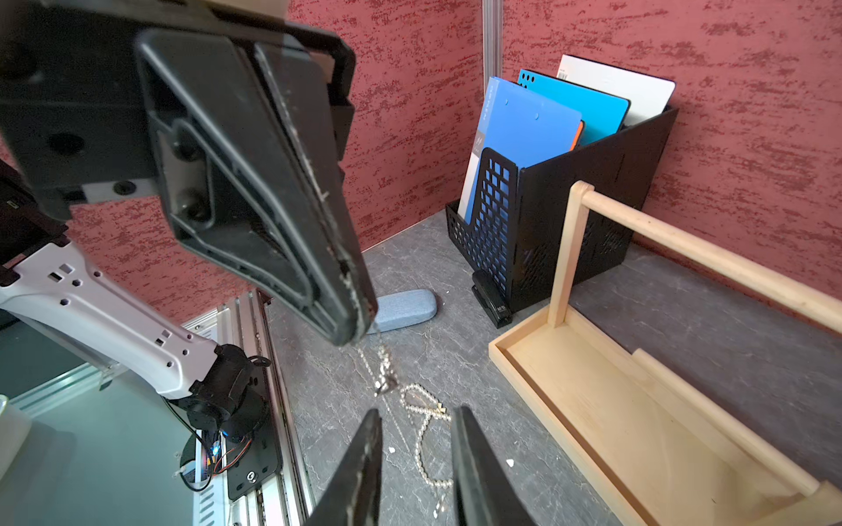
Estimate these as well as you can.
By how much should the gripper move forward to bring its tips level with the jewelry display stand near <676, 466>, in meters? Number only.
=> 0.149
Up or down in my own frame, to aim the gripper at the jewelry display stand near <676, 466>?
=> down
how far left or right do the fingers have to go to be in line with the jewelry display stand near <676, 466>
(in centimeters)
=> 30.7 right
